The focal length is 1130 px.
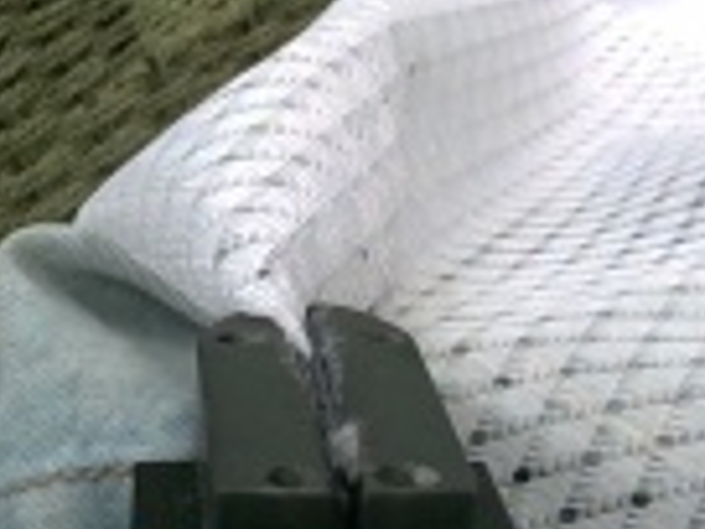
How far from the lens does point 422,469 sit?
0.267 ft

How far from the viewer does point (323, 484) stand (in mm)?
80

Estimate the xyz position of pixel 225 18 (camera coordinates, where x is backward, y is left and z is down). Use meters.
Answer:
(-0.369, 0.042, -0.079)

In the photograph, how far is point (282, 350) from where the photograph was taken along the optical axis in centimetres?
10.9

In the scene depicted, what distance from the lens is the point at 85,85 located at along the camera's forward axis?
342 millimetres

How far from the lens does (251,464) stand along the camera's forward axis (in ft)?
0.27

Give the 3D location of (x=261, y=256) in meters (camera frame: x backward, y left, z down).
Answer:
(-0.136, 0.011, -0.001)

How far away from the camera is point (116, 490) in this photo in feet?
0.35

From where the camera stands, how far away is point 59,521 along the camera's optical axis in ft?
0.35

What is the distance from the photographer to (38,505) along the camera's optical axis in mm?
109

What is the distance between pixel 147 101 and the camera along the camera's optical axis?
0.36 metres
